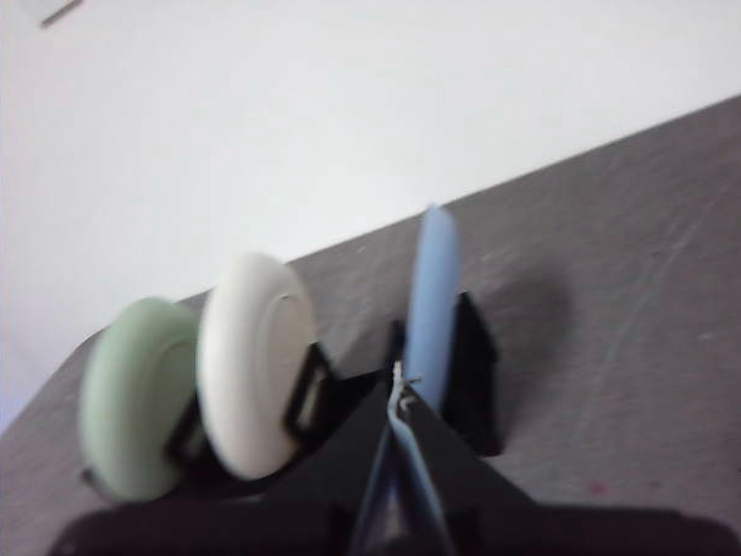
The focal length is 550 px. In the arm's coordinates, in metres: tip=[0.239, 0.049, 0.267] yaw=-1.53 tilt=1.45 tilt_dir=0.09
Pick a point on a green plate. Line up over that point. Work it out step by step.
Green plate: at (139, 375)
Spot straight below the gripper: below the picture
Offset right in the picture ≈ -0.289 m
Offset up in the picture ≈ 0.287 m
Picture right, in the arm's axes = (cos(yaw), sin(yaw)) = (cos(-1.53), sin(-1.53)) = (0.041, -0.999)
Picture up, in the arm's axes = (-sin(yaw), cos(yaw)) = (0.999, 0.041)
Move = offset right × picture right + offset up × picture up = -0.289 × (0.041, -0.999) + 0.287 × (0.999, 0.041) = (0.275, 0.300) m
Goal = tip + move = (0.239, 0.049) + (0.275, 0.300) = (0.514, 0.349) m
Length of the move = √(0.275² + 0.300²) = 0.407 m
Lined up before the move (within 0.02 m)? 0.407 ≥ 0.02, so no
